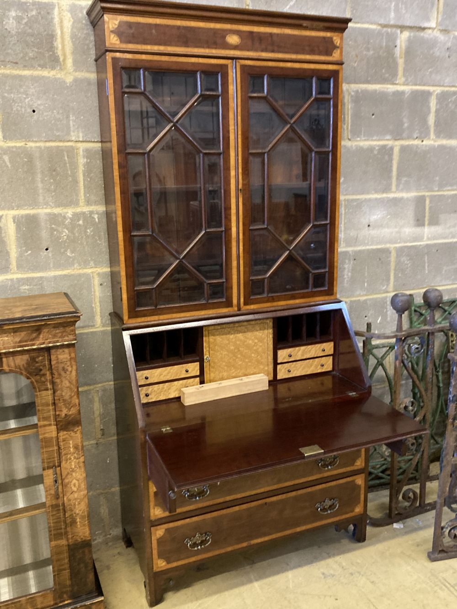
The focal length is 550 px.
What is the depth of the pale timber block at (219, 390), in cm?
200.8
